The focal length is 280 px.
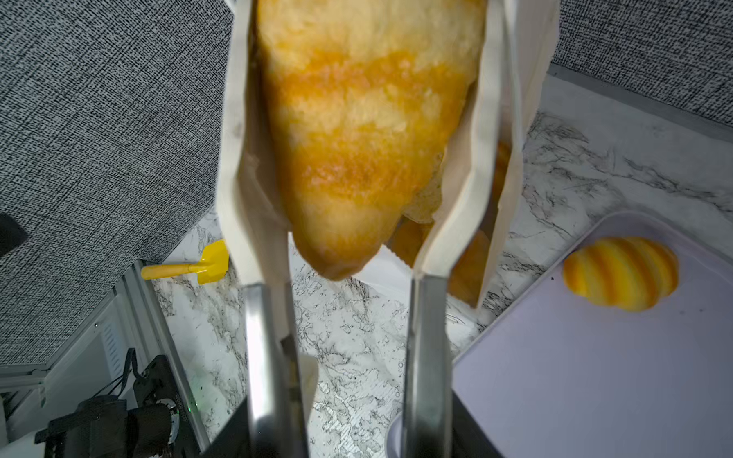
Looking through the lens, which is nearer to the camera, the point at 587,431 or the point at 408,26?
the point at 408,26

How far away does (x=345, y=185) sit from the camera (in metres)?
0.075

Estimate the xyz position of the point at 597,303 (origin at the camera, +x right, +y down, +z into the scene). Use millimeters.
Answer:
(229, 69, 288)

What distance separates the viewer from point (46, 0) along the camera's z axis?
30.7 cm

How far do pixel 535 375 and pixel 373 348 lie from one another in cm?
18.1

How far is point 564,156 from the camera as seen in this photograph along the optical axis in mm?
363

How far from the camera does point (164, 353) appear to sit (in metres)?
0.472

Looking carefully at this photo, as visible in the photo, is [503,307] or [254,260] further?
[503,307]

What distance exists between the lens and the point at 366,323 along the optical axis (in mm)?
380

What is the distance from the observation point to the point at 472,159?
6.6 centimetres

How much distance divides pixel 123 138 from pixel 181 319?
30.8cm

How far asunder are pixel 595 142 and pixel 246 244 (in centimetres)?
44.4

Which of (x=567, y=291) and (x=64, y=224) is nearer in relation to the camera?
(x=567, y=291)

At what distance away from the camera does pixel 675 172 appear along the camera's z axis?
322 millimetres

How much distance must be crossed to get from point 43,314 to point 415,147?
793 millimetres

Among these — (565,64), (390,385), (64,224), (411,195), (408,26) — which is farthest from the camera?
(64,224)

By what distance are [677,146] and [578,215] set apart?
0.128 m

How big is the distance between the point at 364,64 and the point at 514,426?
0.358m

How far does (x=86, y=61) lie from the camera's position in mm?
359

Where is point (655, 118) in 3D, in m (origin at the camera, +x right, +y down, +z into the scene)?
(0.348, -0.126, 0.343)

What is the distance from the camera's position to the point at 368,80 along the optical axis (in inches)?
2.60

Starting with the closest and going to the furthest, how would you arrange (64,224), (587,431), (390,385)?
(587,431) < (390,385) < (64,224)

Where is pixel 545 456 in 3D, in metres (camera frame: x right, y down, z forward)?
(0.173, 0.206, 0.283)
